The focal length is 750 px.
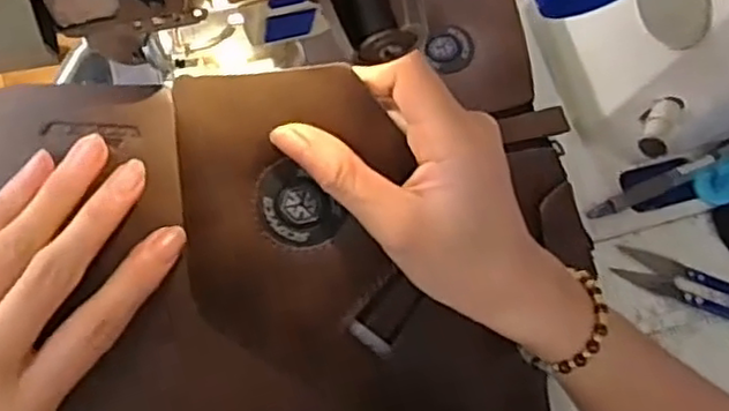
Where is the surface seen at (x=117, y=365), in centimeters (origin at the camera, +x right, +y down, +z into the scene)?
(-9.0, 5.8, 27.1)

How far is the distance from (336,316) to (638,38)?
0.749 ft

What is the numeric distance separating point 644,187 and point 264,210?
28.2cm

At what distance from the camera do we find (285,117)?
292 millimetres

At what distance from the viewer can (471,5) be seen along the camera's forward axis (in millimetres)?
480

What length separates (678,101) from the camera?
42.9cm

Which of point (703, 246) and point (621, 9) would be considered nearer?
point (621, 9)

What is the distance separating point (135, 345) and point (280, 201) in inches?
3.17

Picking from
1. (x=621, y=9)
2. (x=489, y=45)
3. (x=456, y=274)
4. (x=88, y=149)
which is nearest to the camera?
(x=88, y=149)

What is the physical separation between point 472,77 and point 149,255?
0.269m

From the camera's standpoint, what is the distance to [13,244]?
0.824 feet

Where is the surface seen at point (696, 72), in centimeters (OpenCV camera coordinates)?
(16.9, -6.9, 40.3)

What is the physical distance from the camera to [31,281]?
0.797ft

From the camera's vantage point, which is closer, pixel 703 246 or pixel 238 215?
pixel 238 215

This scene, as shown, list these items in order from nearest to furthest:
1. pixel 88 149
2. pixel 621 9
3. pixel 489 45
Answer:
pixel 88 149
pixel 621 9
pixel 489 45

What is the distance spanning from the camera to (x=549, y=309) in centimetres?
31.7

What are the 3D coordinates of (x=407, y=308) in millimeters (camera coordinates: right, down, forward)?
(18, 45, 339)

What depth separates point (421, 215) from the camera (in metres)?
0.291

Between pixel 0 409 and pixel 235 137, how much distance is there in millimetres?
126

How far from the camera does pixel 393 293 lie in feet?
1.095

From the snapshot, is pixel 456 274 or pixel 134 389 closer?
pixel 134 389

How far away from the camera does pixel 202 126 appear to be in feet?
0.944

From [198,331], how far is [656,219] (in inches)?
12.96
